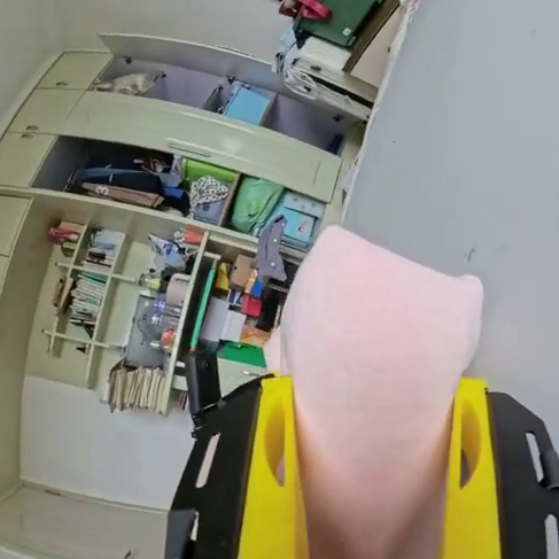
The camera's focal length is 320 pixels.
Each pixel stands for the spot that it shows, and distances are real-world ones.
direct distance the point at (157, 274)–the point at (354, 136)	7.2 ft
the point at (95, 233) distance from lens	9.8 ft
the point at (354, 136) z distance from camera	10.1 ft
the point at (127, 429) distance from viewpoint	9.2 ft
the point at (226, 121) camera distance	9.2 ft
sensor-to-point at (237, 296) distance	9.8 ft
